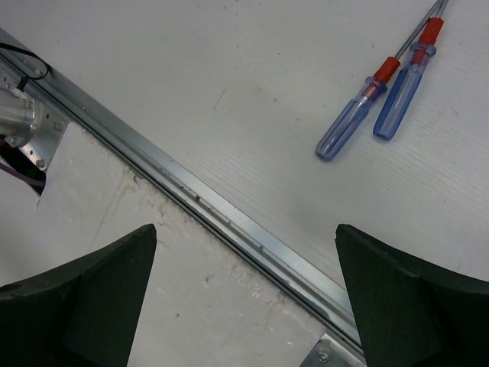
**Question:** Once the photo is flipped top to bottom, which side of the frame holds the thin shaft at <413, 36>, right or left?
**Answer:** right

**Question:** Sliding the screwdriver at <355, 111> straight sideways out of the frame, which way is the longer trip, right or left?
**Answer:** left

**Question:** If someone wants to set a spoon beside the screwdriver at <355, 111> on the side opposite the gripper, which side, right or left, in the camera's view should they use?
**Answer:** right

